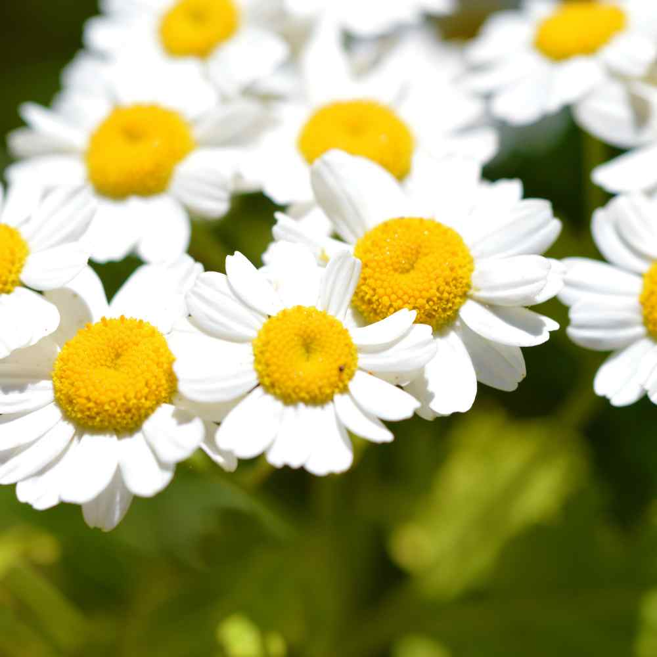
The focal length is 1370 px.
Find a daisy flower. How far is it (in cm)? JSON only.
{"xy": [441, 265], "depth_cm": 8.8}
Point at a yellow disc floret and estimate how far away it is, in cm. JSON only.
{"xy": [114, 376], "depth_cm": 8.5}
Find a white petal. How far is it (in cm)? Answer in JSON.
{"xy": [507, 324], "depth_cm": 8.8}
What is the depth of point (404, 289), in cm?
8.7
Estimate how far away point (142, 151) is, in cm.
10.5
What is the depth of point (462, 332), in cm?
8.9
